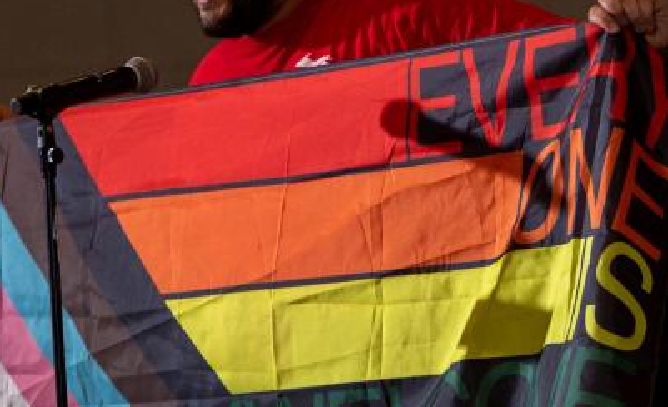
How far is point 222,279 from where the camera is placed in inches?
218

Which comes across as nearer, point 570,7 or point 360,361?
point 360,361

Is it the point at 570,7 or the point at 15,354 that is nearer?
the point at 15,354

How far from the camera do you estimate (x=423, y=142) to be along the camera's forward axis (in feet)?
17.5

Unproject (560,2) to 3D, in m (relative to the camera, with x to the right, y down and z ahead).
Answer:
(0.75, -0.67, 12.98)

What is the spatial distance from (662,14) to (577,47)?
0.12 meters

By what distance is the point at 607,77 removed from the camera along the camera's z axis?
200 inches

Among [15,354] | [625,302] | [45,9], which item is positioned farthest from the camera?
[45,9]

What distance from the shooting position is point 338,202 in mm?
5411

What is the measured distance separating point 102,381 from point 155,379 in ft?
0.39

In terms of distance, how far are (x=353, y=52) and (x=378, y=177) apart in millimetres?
557

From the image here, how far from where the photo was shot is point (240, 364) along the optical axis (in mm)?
5446

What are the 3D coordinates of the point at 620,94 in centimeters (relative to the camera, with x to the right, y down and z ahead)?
(37, -14, 504)

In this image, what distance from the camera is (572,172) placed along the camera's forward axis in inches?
200

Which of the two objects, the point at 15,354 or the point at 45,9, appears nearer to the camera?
the point at 15,354

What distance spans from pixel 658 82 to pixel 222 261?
762mm

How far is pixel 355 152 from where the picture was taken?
5.42 metres

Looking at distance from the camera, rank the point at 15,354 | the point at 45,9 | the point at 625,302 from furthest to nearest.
the point at 45,9
the point at 15,354
the point at 625,302

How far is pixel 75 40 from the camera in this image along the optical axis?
12785 mm

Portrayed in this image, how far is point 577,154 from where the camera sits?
16.7ft

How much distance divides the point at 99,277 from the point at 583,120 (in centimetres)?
97

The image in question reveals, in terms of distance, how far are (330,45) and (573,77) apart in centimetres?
83

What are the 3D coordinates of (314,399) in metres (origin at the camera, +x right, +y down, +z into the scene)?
(-0.03, 0.27, 5.33)
